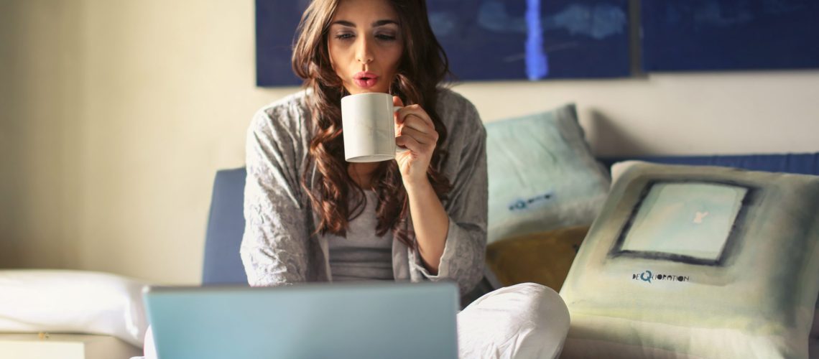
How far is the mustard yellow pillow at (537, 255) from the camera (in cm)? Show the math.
Edges: (486, 248), (586, 234)
True span: about 23.4 cm
Span in pixels = sqrt((586 - 486)^2 + (248 - 234)^2) = 101 px
Focal length: about 860 px
Distance = focal length * true span / span in pixels = 860 * 23.4 / 101 = 199.2 cm
